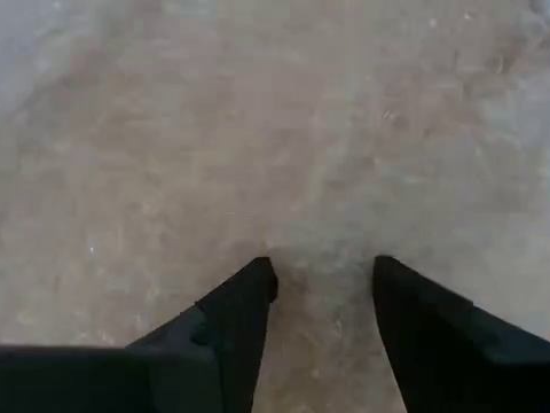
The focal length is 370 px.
Prompt: Could you tell me how far apart the spot at pixel (415, 295) and the spot at pixel (392, 395) really are, in inches?
Response: 1.6

Prompt: Tell me the distance between the spot at pixel (282, 359) and the spot at pixel (378, 233). (in inches)
Response: 1.8

Prompt: Checking: how far is the spot at pixel (392, 395) from my camera right now, in inches?
Response: 4.0

